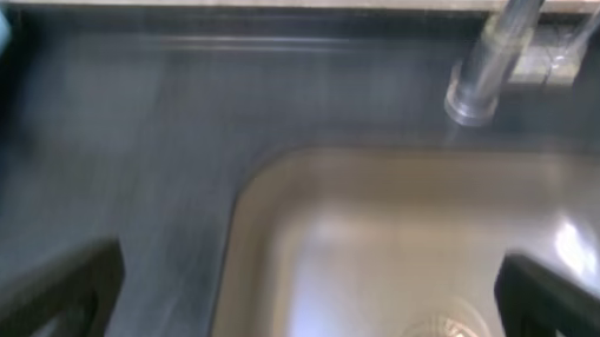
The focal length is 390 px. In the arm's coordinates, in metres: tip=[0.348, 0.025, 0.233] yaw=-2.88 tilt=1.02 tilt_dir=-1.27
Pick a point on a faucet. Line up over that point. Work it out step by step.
Faucet: at (512, 21)
Going straight down, the gripper lands at: (325, 325)
Gap right in the image ≈ 0.143 m
Gap up in the image ≈ 0.202 m
Image right, in the arm's axes = (cos(yaw), sin(yaw)) = (cos(-2.88), sin(-2.88)) = (-0.966, -0.259)
Image up, in the arm's axes = (-sin(yaw), cos(yaw)) = (0.259, -0.966)
Move = gap right * image right + gap up * image up = 0.143 * (-0.966, -0.259) + 0.202 * (0.259, -0.966) = (-0.086, -0.232) m
Target = tip + move = (0.348, 0.025) + (-0.086, -0.232) = (0.262, -0.207) m
Distance to move = sqrt((-0.086)^2 + (-0.232)^2) = 0.247 m
Lined up before the move (within 0.02 m)? 0.247 >= 0.02, so no
